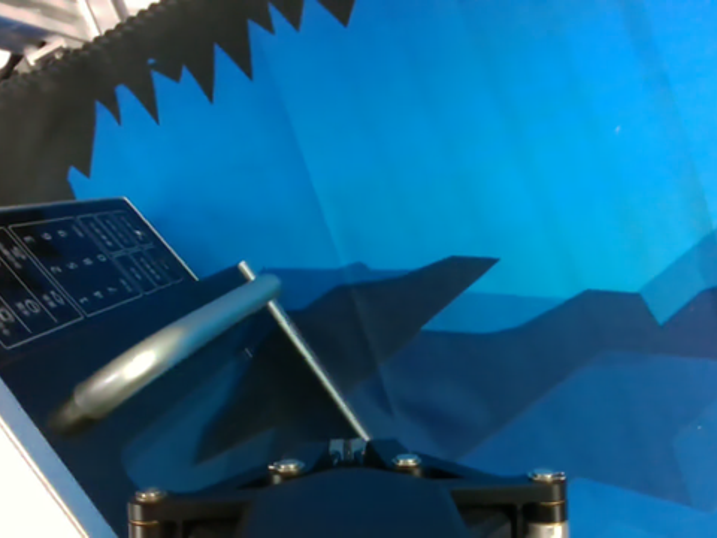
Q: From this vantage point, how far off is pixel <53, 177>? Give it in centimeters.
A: Around 45.6cm.
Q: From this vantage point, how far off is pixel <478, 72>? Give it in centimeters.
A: Roughly 39.7cm.
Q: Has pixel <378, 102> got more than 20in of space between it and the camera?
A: No.
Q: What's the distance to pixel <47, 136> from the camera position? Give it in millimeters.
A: Depth: 451mm.
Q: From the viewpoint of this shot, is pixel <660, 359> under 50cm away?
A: Yes.
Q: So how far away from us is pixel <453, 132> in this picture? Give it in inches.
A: Estimated at 16.0in.
